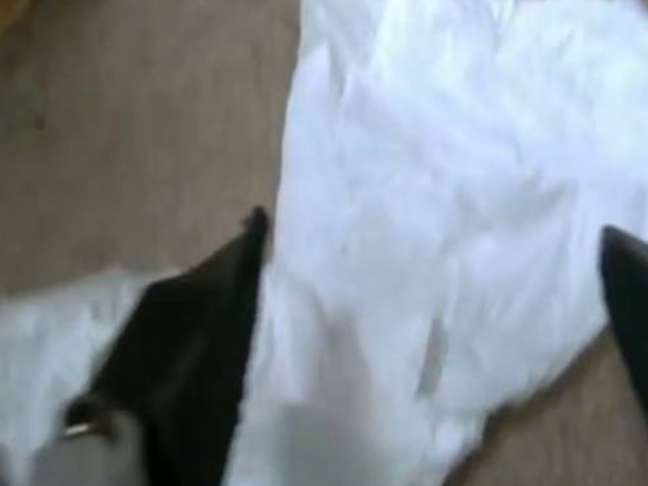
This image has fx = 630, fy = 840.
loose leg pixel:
Not in view
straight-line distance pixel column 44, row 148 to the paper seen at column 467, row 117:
0.128 metres
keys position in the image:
Not found
